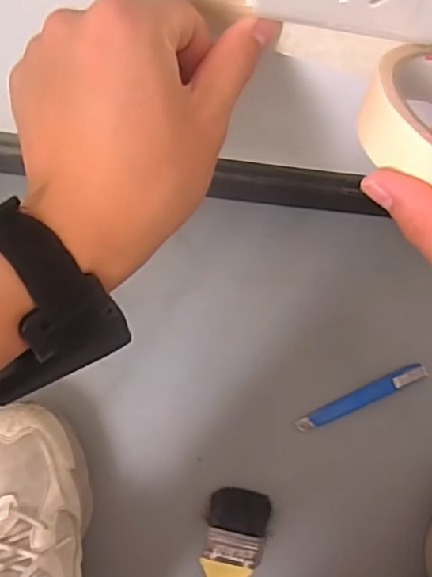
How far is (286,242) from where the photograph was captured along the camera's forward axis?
52.6 cm

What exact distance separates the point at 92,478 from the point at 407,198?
1.380ft

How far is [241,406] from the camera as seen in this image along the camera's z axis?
538mm

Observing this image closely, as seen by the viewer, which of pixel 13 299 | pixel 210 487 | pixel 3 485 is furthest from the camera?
pixel 210 487

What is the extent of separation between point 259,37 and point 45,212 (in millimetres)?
130

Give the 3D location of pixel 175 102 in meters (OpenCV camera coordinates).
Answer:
(-0.017, -0.076, 0.241)

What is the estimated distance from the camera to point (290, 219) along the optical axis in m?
0.524

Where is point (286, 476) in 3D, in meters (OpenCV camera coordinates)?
(0.065, 0.171, 0.531)

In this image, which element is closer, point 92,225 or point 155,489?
point 92,225

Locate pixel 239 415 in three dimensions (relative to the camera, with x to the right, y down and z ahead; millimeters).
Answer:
(22, 116, 537)

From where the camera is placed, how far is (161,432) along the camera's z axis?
0.543 metres

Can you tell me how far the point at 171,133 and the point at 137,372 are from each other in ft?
1.140

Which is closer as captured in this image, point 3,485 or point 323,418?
point 3,485

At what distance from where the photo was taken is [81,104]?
23.3cm

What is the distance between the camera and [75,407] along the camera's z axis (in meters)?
0.546

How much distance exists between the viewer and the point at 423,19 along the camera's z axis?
0.241m

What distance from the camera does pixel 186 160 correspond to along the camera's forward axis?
0.826 feet

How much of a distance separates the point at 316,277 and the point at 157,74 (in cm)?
32.1

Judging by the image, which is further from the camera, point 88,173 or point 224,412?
point 224,412

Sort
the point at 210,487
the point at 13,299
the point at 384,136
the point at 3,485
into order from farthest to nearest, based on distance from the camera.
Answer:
the point at 210,487, the point at 3,485, the point at 384,136, the point at 13,299

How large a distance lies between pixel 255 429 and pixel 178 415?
0.238 ft

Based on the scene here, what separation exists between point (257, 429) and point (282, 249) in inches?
6.54

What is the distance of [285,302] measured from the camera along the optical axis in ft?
1.738
